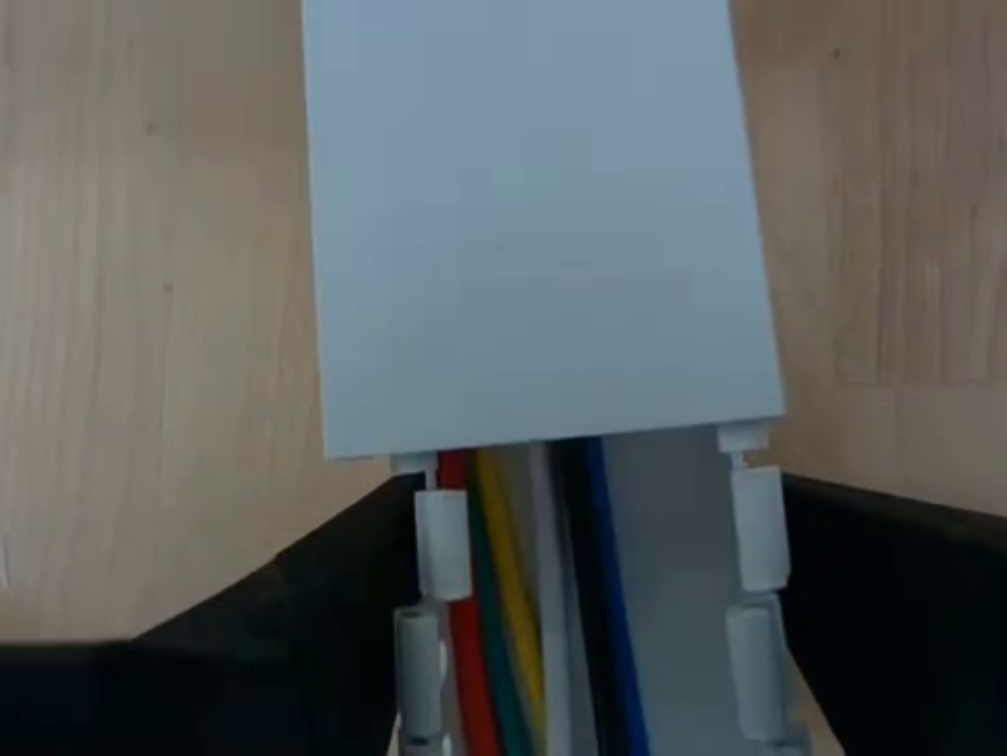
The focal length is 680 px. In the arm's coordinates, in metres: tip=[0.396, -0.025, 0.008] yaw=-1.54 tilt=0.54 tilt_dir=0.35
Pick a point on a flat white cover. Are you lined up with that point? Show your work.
Flat white cover: pixel (538, 234)
Going straight down, the gripper lands at: (592, 503)
Error right in the image ≈ -0.003 m
Error up in the image ≈ 0.031 m
Image right, in the arm's axes = (cos(yaw), sin(yaw)) = (cos(-1.54), sin(-1.54)) = (0.031, -1.000)
Image up, in the arm's axes = (-sin(yaw), cos(yaw)) = (1.000, 0.031)
Move = error right × image right + error up × image up = -0.003 × (0.031, -1.000) + 0.031 × (1.000, 0.031) = (0.031, 0.004) m
Goal = tip + move = (0.396, -0.025) + (0.031, 0.004) = (0.427, -0.021) m
Distance to move = √(0.031² + 0.004²) = 0.031 m
Lined up (within 0.02 m)? 0.031 ≥ 0.02, so no
